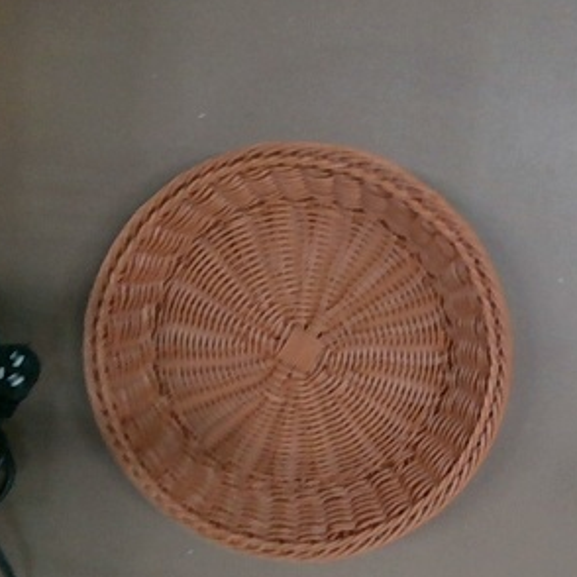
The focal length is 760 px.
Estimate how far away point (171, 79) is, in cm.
53.2
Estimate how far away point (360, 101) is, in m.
0.54
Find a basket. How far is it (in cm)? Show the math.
Position in the image: (301, 344)
Endpoints: (85, 351), (509, 351)
Size in pixels = 509 − 85 = 424 px
Physical size ≈ 28.7 cm
Depth = focal length × physical size ÷ size in pixels = 760 × 28.7 ÷ 424 = 51.4 cm
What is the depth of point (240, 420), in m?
0.57
